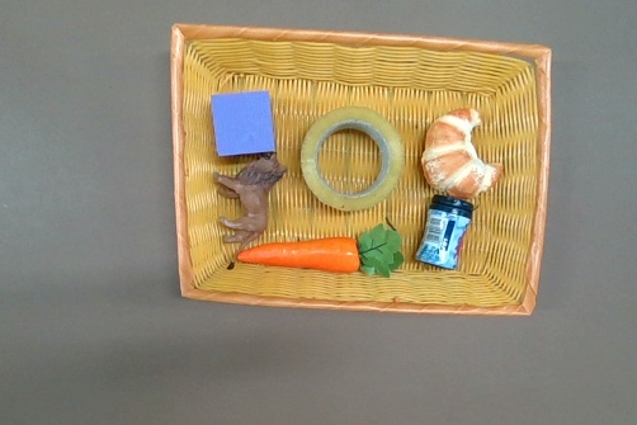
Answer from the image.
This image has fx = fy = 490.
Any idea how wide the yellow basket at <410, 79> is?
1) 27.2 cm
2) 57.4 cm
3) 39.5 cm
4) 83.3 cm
3) 39.5 cm
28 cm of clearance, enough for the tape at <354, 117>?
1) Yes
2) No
1) Yes
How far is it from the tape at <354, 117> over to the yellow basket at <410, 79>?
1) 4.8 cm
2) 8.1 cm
2) 8.1 cm
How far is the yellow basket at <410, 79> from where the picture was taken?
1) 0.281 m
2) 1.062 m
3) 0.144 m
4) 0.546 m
4) 0.546 m
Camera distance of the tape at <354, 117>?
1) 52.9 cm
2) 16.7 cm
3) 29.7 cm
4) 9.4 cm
1) 52.9 cm
